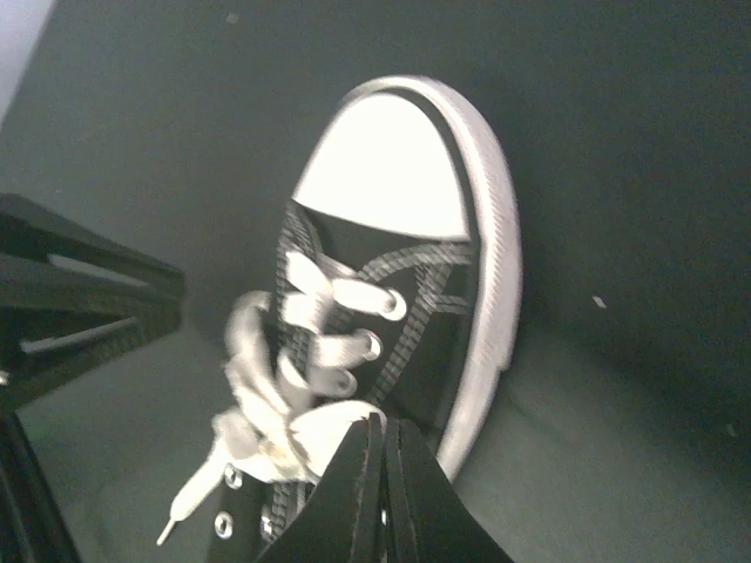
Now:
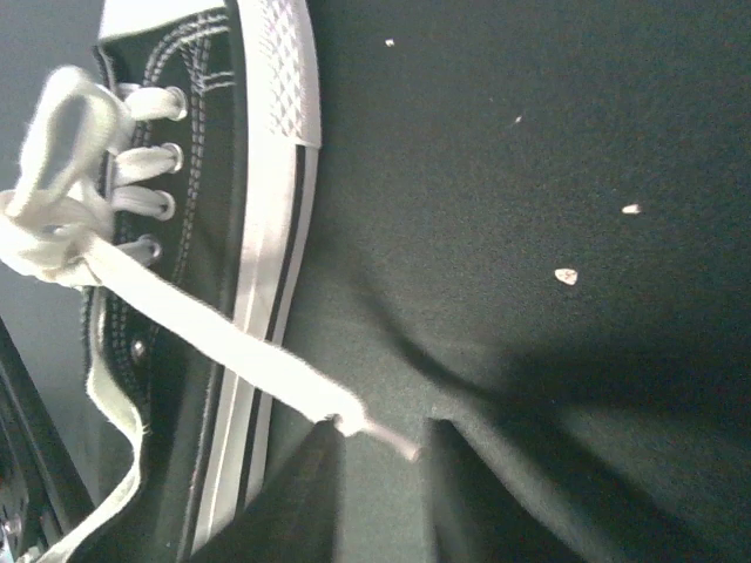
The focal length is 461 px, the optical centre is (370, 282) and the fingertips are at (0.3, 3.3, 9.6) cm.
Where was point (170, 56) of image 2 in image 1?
[403, 268]
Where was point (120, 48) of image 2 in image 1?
[328, 222]
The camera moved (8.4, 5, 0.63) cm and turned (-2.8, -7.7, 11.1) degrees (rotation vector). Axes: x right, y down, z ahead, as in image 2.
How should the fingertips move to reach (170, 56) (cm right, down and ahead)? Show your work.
Match in image 1: (403, 268)
Lens distortion: small
Corrected for the turn = (403, 268) rotated by (2.8, 7.7, -11.1) degrees = (460, 233)
Shift in x = 460 - 170 = 290 px
Pixels from centre = 460 - 370 = 90 px
Depth = (focal length * move right - pixels from centre * move ahead) / shift = (461 * 8.4 - 90 * 0.63) / 290 = (3872.4 - 56.7) / 290 = 3815.7 / 290 = 13.2 cm
Right of the camera = (x - centre x) * depth / focal length = (170 - 370) * 13.2 / 461 = -5.7 cm
Down from the camera = (y - centre y) * depth / focal length = (56 - 282) * 13.2 / 461 = -6.5 cm
Offset = (right, down, depth) - fingertips = (-5.7, -6.5, 13.2) - (0.3, 3.3, 9.6) = (-6.0, -9.8, 3.6) cm
Would closing now pinch that exact spot? no
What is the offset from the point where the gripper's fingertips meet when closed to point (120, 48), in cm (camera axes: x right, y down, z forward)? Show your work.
Match in image 1: (328, 222)
Lens distortion: small
Corrected for the turn = (328, 222) rotated by (2.8, 7.7, -11.1) degrees = (377, 203)
Shift in x = 377 - 120 = 257 px
Pixels from centre = 377 - 370 = 7 px
Depth = (focal length * move right - pixels from centre * move ahead) / shift = (461 * 8.4 - 7 * 0.63) / 257 = (3872.4 - 4.41) / 257 = 3867.99 / 257 = 15.1 cm
Right of the camera: about -8.3 cm
Down from the camera: about -7.8 cm
Offset = (right, down, depth) - fingertips = (-8.3, -7.8, 15.1) - (0.3, 3.3, 9.6) = (-8.6, -11.1, 5.5) cm
Would closing now pinch that exact spot? no
